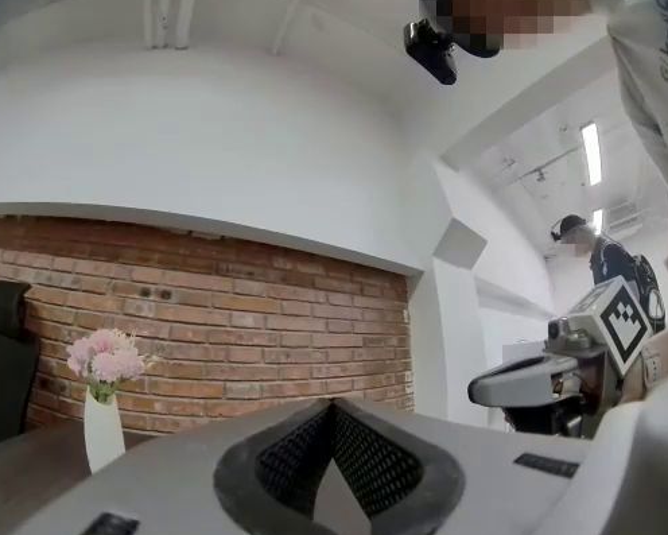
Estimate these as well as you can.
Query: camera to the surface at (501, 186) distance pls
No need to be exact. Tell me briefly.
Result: Its depth is about 233 centimetres.
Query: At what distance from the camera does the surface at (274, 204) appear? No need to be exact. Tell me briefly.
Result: Roughly 72 centimetres from the viewpoint.
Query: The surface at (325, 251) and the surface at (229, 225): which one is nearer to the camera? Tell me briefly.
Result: The surface at (229, 225) is in front.
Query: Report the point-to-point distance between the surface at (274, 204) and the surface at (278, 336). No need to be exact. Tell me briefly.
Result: Roughly 48 centimetres in a straight line.
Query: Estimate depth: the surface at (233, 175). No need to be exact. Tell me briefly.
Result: Looks like 68 centimetres.
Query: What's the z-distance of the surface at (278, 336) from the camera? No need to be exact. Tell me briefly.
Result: About 69 centimetres.
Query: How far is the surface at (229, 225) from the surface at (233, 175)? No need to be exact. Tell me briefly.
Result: 21 centimetres or so.
